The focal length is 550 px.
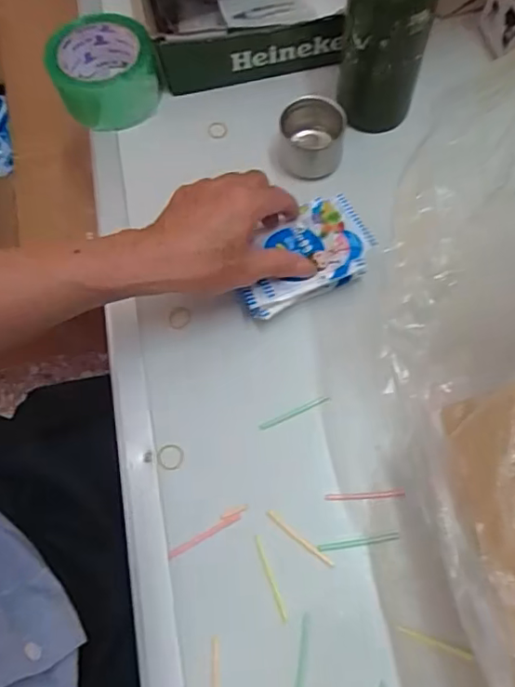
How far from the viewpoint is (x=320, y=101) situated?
506 mm

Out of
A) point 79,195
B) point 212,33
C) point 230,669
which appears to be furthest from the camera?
point 79,195

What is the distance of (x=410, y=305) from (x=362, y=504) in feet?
0.59

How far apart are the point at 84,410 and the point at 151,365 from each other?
135 mm

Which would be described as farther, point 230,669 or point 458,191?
point 230,669

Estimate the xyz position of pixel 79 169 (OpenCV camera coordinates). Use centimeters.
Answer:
(-23.2, -22.7, 71.1)

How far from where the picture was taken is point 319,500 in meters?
0.43

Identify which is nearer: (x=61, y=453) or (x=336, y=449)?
(x=336, y=449)

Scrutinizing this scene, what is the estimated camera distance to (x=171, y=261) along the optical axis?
1.281 ft

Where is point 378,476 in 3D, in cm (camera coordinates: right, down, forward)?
(9.5, 10.4, 43.4)

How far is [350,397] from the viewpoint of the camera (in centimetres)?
45.3

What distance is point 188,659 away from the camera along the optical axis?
0.40m

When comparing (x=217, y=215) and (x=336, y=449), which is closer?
(x=217, y=215)

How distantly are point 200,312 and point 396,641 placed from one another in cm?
29.5

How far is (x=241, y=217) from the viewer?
1.317 feet

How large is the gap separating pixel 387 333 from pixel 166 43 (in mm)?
370

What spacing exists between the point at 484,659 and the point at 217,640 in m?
0.20

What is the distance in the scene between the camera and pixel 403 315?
1.077ft

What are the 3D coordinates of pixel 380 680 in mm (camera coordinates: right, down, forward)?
(85, 231, 387)

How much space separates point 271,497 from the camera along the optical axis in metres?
0.43

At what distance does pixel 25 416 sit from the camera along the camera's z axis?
55.4 cm

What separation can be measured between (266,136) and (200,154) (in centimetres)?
8.1

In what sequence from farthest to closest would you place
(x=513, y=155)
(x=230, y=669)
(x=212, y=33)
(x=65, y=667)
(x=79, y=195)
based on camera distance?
(x=79, y=195) → (x=212, y=33) → (x=230, y=669) → (x=65, y=667) → (x=513, y=155)
